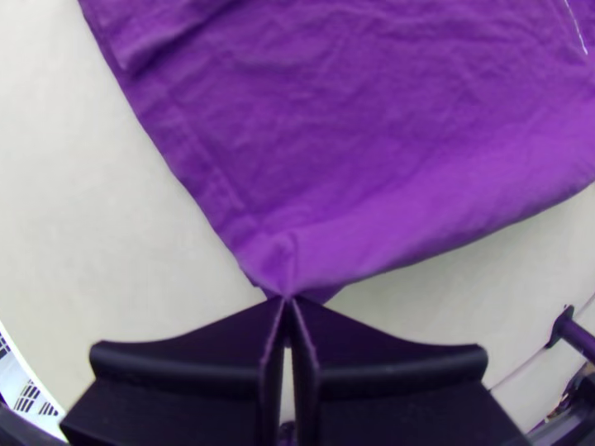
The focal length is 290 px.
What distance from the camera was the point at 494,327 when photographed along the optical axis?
209 millimetres

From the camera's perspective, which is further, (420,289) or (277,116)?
(420,289)

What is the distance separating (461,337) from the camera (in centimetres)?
20.5

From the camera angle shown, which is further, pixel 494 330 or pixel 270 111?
pixel 494 330

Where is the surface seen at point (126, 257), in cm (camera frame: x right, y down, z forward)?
(-11.1, 2.2, 16.1)

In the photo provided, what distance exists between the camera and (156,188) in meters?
0.154

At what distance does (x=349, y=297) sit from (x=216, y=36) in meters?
0.181

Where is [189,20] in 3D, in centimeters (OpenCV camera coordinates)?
(-6.0, -11.6, 12.3)

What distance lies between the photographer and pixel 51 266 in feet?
0.513

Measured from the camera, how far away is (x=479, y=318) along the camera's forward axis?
202mm

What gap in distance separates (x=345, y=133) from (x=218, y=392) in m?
0.144

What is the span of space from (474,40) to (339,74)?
0.115m

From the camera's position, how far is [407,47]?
0.473 feet

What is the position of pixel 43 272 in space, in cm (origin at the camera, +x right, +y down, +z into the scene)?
(-20.1, 3.8, 15.6)

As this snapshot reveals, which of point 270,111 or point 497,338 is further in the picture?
point 497,338

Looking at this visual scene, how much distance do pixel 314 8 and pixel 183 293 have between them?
195 mm

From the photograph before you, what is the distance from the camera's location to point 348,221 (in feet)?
0.527

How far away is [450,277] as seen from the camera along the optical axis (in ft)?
0.616

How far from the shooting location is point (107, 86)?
134mm

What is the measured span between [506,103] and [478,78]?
0.033 m

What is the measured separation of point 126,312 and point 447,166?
0.787 ft
